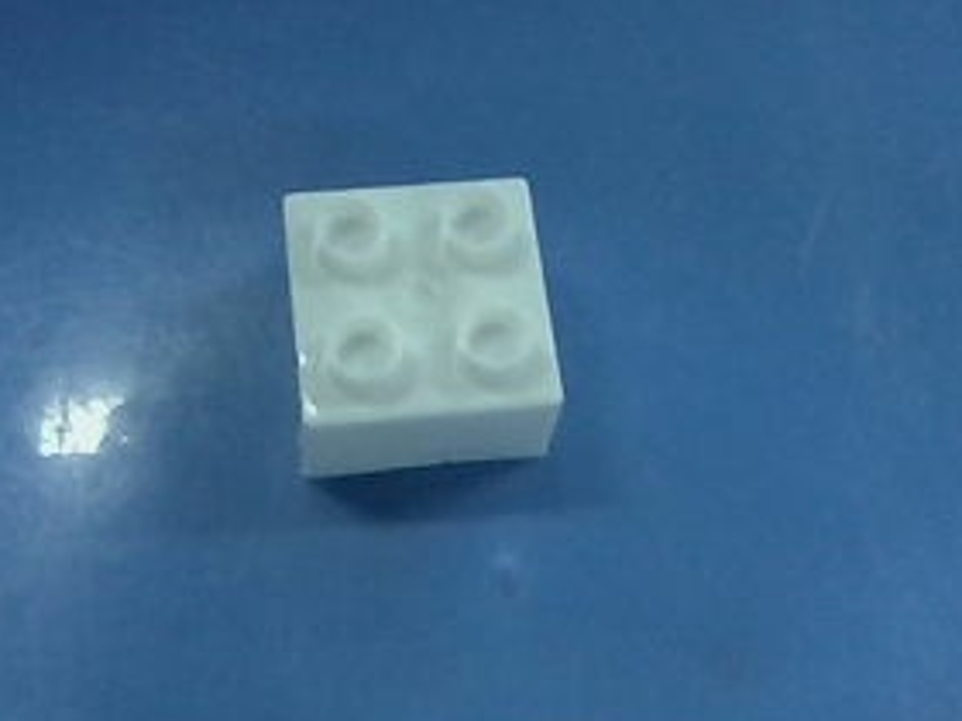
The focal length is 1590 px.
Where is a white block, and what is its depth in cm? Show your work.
Position in the image: (427, 358)
Edge pixels: (414, 185), (434, 462)
Size in pixels = √((434 − 414)² + (462 − 185)²) = 278 px
Actual size ≈ 3.6 cm
Depth = focal length × actual size ÷ size in pixels = 1590 × 3.6 ÷ 278 = 20.6 cm
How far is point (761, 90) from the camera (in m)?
0.242
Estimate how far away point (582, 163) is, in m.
0.234
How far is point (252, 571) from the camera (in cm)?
20.3
